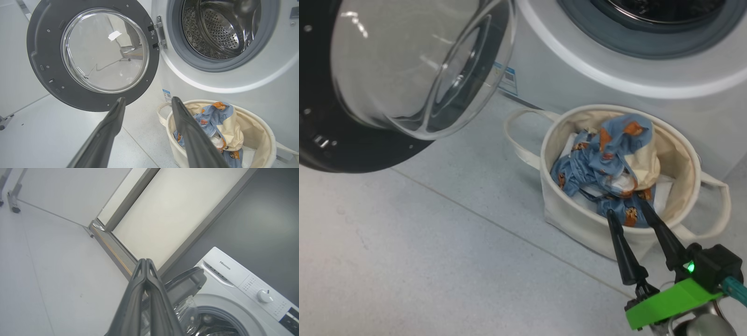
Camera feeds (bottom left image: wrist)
> How wide do my fingers need to spread to hold the white knob at (264, 295)?
5.6 centimeters.
> How much distance separates the camera from the white knob at (264, 295)?
46.5 centimeters.
